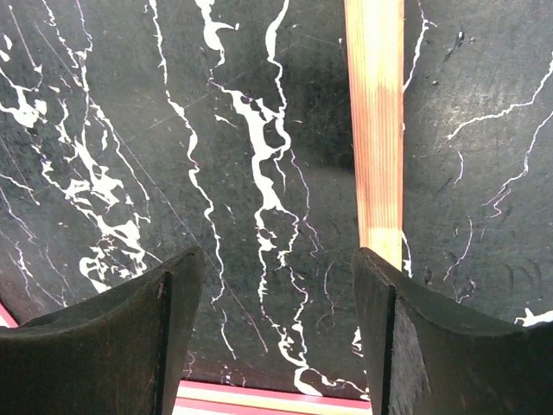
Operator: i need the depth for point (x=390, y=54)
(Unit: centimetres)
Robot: 13.6
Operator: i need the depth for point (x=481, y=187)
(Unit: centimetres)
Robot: 16.2
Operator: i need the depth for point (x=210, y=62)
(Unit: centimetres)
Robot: 16.4
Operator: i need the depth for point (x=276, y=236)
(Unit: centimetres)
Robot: 20.7
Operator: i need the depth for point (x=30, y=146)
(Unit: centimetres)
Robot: 21.5
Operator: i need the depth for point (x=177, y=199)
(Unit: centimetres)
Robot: 21.0
